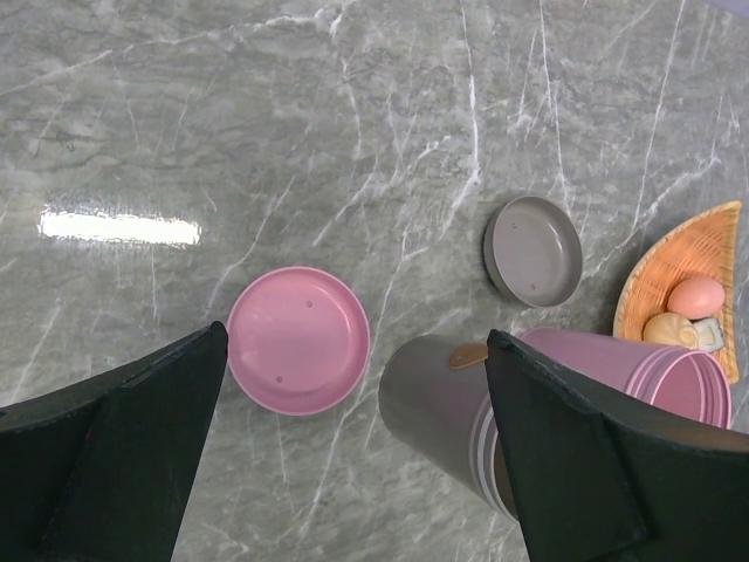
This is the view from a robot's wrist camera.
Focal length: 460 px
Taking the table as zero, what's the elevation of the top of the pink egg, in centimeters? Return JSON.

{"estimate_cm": 5.2}

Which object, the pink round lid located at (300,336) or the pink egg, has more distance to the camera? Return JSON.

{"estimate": "pink egg"}

